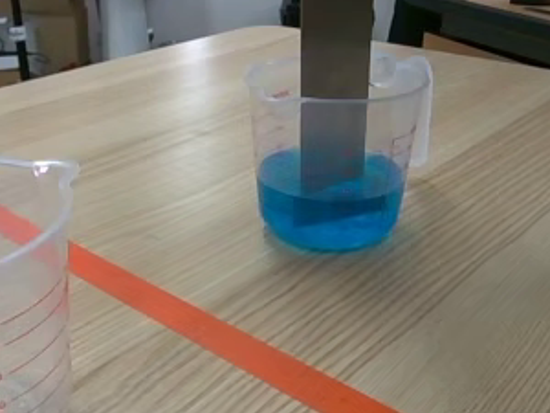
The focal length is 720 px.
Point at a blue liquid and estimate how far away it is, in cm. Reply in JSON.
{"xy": [349, 215], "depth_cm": 36.4}
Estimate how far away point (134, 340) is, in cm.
30.7
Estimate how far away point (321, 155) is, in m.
0.347
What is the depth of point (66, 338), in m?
0.253
